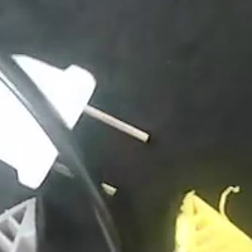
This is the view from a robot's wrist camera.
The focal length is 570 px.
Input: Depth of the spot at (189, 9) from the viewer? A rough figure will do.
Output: 4 in
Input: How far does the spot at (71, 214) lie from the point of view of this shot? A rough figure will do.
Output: 5 in
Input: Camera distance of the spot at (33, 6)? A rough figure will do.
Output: 4 in
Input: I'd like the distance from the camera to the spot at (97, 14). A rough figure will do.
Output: 4 in
